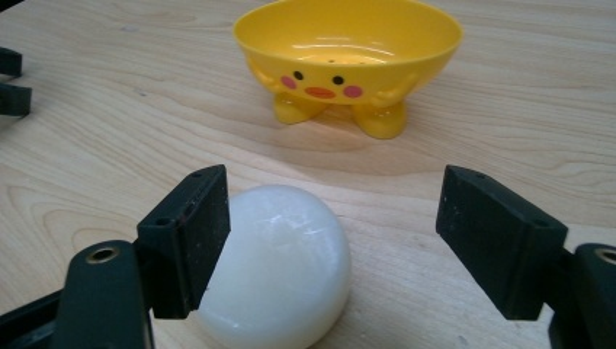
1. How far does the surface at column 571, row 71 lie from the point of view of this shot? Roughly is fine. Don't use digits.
twenty-one centimetres
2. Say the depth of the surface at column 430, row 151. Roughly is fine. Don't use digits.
eighteen centimetres
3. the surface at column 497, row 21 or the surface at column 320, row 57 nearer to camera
the surface at column 320, row 57
